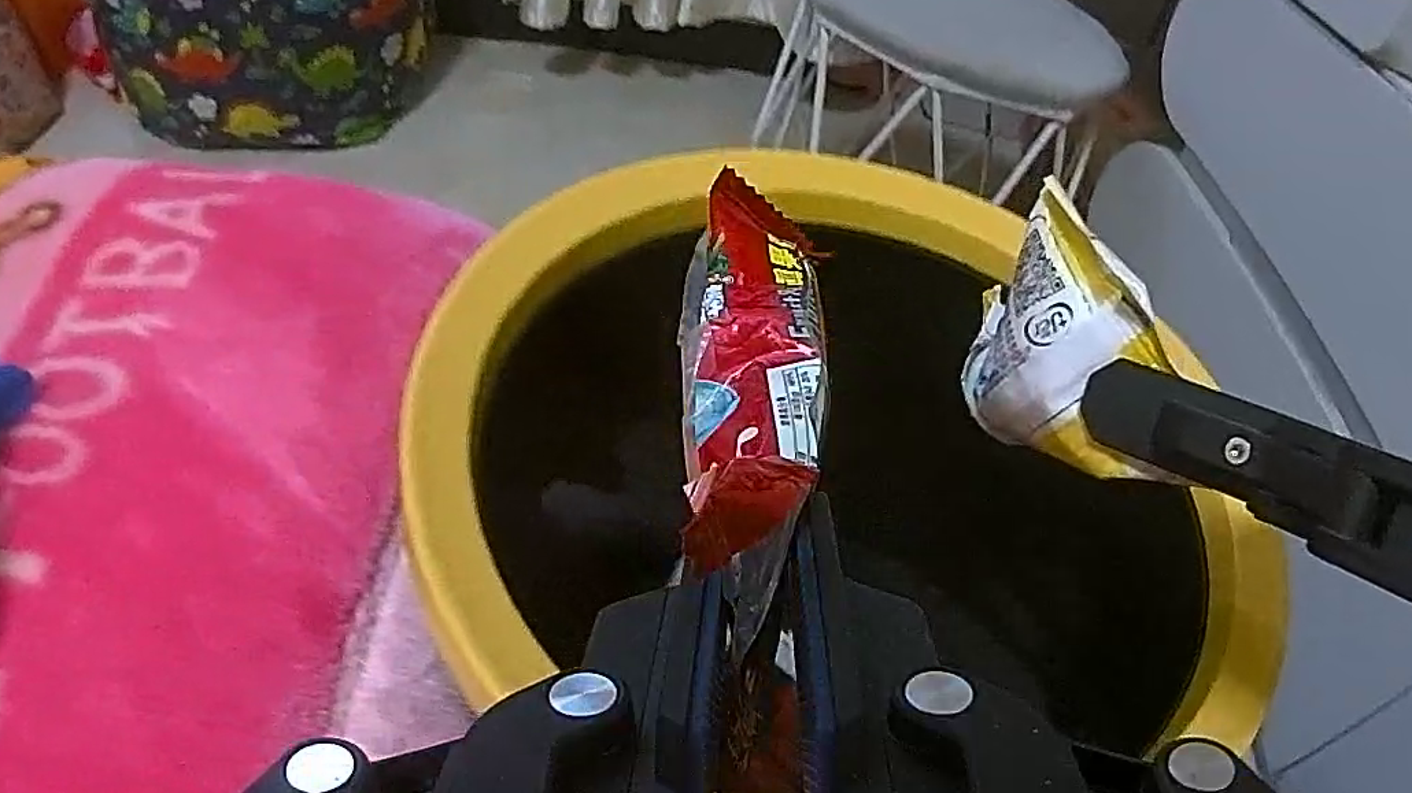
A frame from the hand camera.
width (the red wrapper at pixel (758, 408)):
2.4cm.
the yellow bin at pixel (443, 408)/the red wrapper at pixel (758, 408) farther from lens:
The yellow bin.
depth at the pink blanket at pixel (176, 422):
21.2cm.
